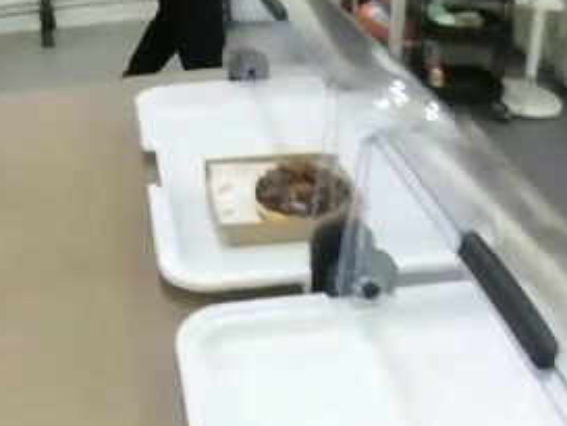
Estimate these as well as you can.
Distance (the spot at (314, 175), the spot at (522, 119)) (cm):
272.1
depth offset the spot at (522, 119) relative to the spot at (204, 277) (cm):
263.0
depth of the spot at (314, 175) (cm):
76.8
camera depth of the spot at (285, 246) (cm):
68.9
depth reading for the spot at (109, 21) (cm):
394.0
